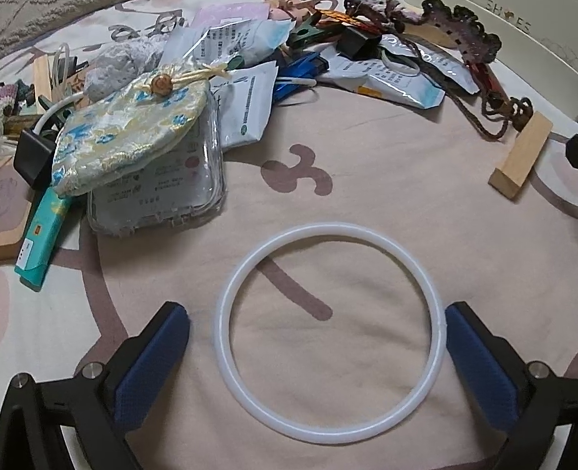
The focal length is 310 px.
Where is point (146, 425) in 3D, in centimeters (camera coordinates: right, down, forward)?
(-5.1, 6.7, 8.3)

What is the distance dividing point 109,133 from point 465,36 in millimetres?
253

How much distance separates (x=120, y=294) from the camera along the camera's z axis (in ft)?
0.372

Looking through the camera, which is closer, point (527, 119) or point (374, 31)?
point (527, 119)

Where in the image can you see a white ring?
[328,332]

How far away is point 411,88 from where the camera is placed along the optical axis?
16.7 centimetres

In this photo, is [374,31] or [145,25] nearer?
[374,31]

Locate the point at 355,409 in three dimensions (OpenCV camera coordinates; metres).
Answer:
(0.020, 0.057, 0.086)

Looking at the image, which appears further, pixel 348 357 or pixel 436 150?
pixel 436 150

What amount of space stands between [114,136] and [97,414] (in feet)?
0.346

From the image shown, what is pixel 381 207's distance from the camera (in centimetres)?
12.8

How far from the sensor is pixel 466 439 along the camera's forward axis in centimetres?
7.4

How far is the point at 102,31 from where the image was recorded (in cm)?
27.8

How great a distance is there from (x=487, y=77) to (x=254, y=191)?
209 millimetres

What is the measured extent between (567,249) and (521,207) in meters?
0.036

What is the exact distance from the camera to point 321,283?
112 millimetres

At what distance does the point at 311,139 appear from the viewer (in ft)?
0.502

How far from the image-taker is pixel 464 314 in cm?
9.1
